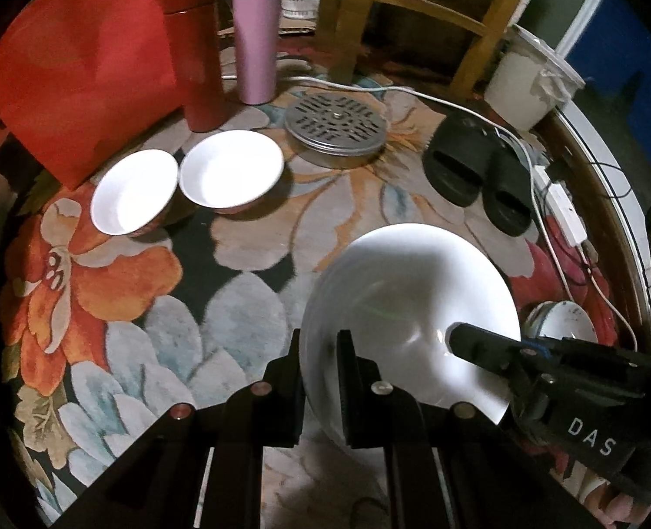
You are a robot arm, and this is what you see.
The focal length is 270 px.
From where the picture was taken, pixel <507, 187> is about 32.0 cm away.
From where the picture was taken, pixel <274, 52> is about 29.1 cm away.
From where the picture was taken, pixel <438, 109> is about 43.9 cm away.
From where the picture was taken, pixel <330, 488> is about 19.2 cm away.
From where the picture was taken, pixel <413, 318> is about 14.4 cm away.
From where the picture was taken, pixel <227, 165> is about 28.4 cm away.
